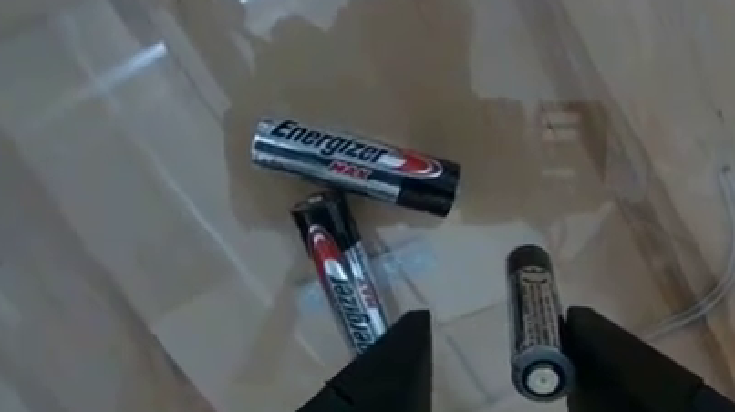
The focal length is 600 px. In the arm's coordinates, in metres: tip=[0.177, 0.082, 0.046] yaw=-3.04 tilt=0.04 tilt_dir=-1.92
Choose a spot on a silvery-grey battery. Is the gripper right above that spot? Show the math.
Silvery-grey battery: at (540, 363)
Going straight down, the gripper lands at: (488, 329)
Error right in the picture ≈ 0.005 m
Error up in the picture ≈ 0.004 m
Picture right, in the arm's axes = (cos(yaw), sin(yaw)) = (cos(-3.04), sin(-3.04)) = (-0.995, -0.101)
Picture up, in the arm's axes = (-sin(yaw), cos(yaw)) = (0.101, -0.995)
Move = error right × picture right + error up × picture up = 0.005 × (-0.995, -0.101) + 0.004 × (0.101, -0.995) = (-0.005, -0.004) m
Goal = tip + move = (0.177, 0.082) + (-0.005, -0.004) = (0.172, 0.078) m
Distance to move = √((-0.005)² + (-0.004)²) = 0.006 m
Lined up (within 0.02 m)? 0.006 < 0.02, so yes
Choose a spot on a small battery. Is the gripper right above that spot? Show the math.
Small battery: at (362, 166)
Going straight down, the gripper lands at: (488, 329)
Error right in the picture ≈ -0.026 m
Error up in the picture ≈ 0.023 m
Picture right, in the arm's axes = (cos(yaw), sin(yaw)) = (cos(-3.04), sin(-3.04)) = (-0.995, -0.101)
Picture up, in the arm's axes = (-sin(yaw), cos(yaw)) = (0.101, -0.995)
Move = error right × picture right + error up × picture up = -0.026 × (-0.995, -0.101) + 0.023 × (0.101, -0.995) = (0.028, -0.020) m
Goal = tip + move = (0.177, 0.082) + (0.028, -0.020) = (0.205, 0.062) m
Distance to move = √(0.028² + (-0.020)²) = 0.034 m
Lined up (within 0.02 m)? 0.034 ≥ 0.02, so no
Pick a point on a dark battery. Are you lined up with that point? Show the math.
Dark battery: at (325, 223)
Going straight down, the gripper lands at: (488, 329)
Error right in the picture ≈ -0.037 m
Error up in the picture ≈ 0.006 m
Picture right, in the arm's axes = (cos(yaw), sin(yaw)) = (cos(-3.04), sin(-3.04)) = (-0.995, -0.101)
Picture up, in the arm's axes = (-sin(yaw), cos(yaw)) = (0.101, -0.995)
Move = error right × picture right + error up × picture up = -0.037 × (-0.995, -0.101) + 0.006 × (0.101, -0.995) = (0.037, -0.002) m
Goal = tip + move = (0.177, 0.082) + (0.037, -0.002) = (0.214, 0.080) m
Distance to move = √(0.037² + (-0.002)²) = 0.037 m
Lined up (within 0.02 m)? 0.037 ≥ 0.02, so no
